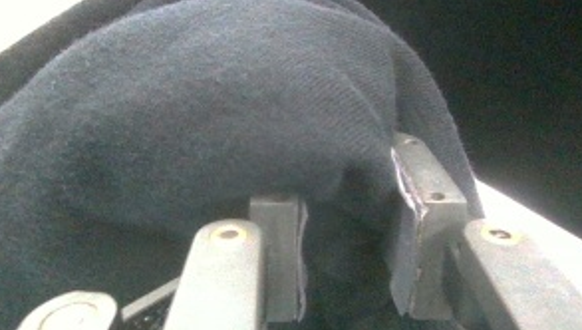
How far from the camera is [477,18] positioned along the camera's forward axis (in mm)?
1164

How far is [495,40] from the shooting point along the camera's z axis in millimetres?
1143

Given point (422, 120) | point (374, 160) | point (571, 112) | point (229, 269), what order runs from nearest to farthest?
point (229, 269) → point (374, 160) → point (422, 120) → point (571, 112)

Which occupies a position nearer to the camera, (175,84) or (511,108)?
(175,84)

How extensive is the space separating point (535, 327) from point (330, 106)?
5.0 cm

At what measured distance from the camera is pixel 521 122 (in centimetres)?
114.9

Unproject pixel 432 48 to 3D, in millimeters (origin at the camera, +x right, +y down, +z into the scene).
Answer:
(430, -355, 1288)

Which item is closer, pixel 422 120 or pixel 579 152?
pixel 422 120

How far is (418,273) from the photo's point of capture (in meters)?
0.081

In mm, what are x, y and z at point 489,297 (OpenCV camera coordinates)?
(28, 19, 62)

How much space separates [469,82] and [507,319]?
1297 mm

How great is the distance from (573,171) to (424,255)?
4.002 ft

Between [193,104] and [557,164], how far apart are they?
124.9 cm

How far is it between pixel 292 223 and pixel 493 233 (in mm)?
35

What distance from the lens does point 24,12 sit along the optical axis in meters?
1.259

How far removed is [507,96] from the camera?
3.799 feet

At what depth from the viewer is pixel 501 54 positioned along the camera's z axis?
1.141 m

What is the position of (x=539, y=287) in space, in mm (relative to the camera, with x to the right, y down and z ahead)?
(34, 17, 59)

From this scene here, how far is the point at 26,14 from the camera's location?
1.264 meters

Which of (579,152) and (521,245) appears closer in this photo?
(521,245)

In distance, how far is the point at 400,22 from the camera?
1344 millimetres

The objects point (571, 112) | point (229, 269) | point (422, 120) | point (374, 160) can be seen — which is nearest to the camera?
point (229, 269)

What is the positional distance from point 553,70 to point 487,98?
0.184 m
